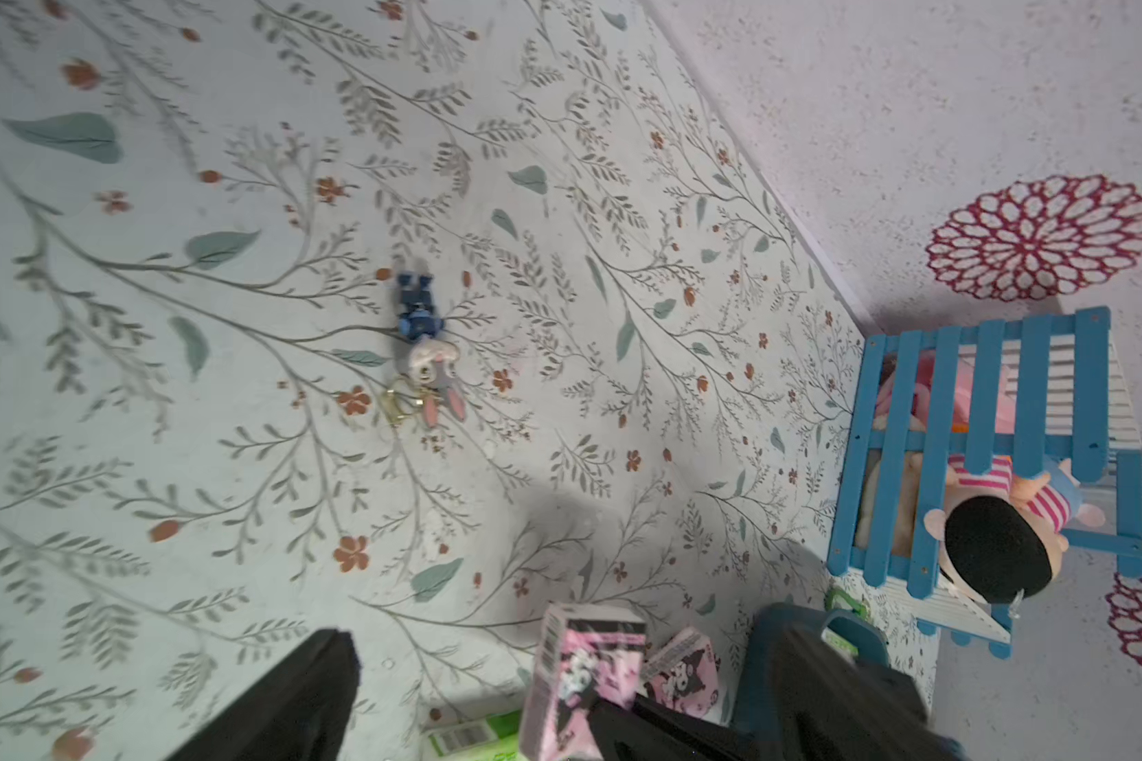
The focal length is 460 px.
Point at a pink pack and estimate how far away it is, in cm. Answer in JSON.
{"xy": [590, 648], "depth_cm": 23.7}
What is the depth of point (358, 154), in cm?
25.8
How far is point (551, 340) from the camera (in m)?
0.33
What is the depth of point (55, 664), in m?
0.18
